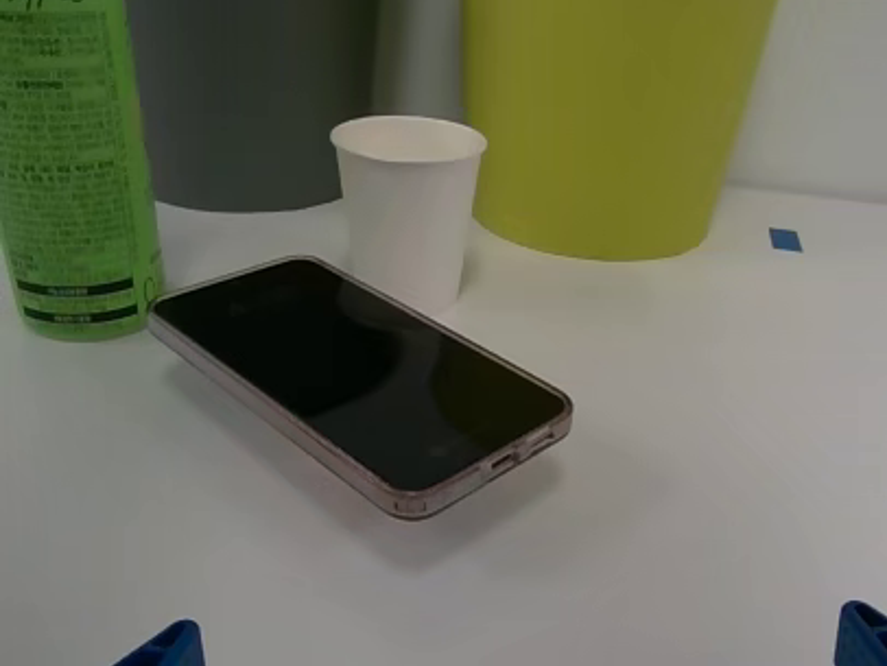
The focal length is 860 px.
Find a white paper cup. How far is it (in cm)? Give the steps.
Location: (409, 199)
Edge pixels: (343, 198), (467, 222)
Size in pixels = sqrt((467 - 343)^2 + (222 - 198)^2) = 126 px
Real size: about 5.9 cm
Distance = focal length * real size / size in pixels = 860 * 5.9 / 126 = 40.3 cm
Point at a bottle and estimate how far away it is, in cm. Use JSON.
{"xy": [77, 219], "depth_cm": 34.7}
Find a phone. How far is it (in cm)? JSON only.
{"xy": [409, 413], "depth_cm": 28.2}
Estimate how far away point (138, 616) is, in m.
0.249
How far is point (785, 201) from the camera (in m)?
0.629
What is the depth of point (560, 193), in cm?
48.5
